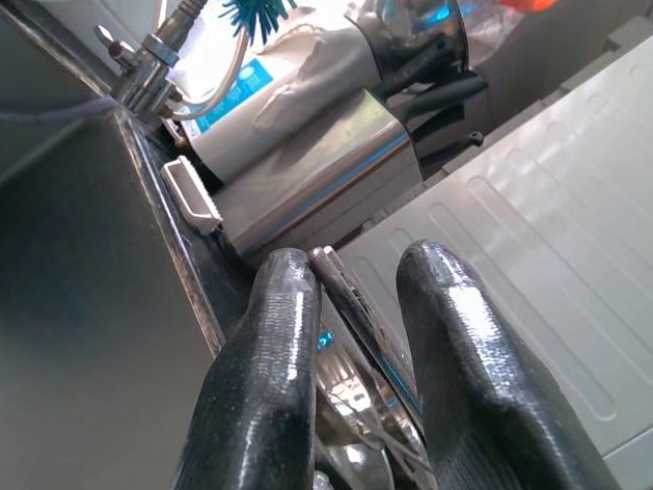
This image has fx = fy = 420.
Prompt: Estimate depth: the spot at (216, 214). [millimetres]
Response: Somewhere near 411 millimeters.

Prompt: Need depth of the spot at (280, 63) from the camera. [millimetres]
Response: The depth is 462 millimeters.

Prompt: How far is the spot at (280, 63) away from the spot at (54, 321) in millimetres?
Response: Somewhere around 343 millimeters.

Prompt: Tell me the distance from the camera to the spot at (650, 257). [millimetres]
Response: 596 millimeters.

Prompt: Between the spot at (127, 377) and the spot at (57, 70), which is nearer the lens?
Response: Looks like the spot at (127, 377).

